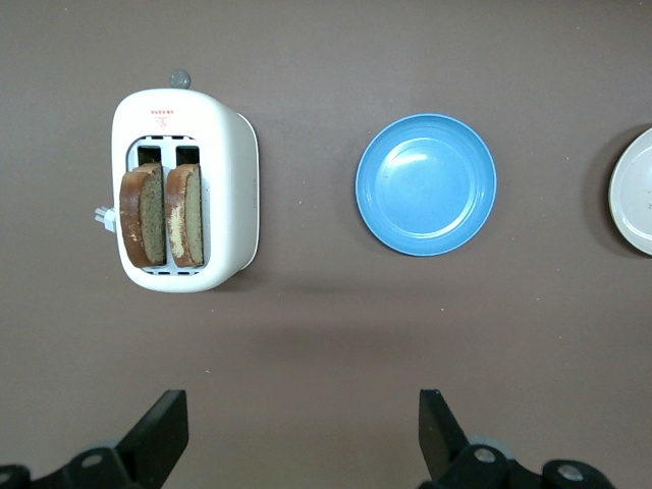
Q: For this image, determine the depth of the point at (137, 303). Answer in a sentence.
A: That's 60.5 cm.
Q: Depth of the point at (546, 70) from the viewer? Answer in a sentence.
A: The camera is 54.6 cm from the point at (546, 70).
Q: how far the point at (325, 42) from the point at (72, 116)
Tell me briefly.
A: approx 37.7 cm
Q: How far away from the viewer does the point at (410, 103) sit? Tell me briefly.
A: 55.6 cm or so.
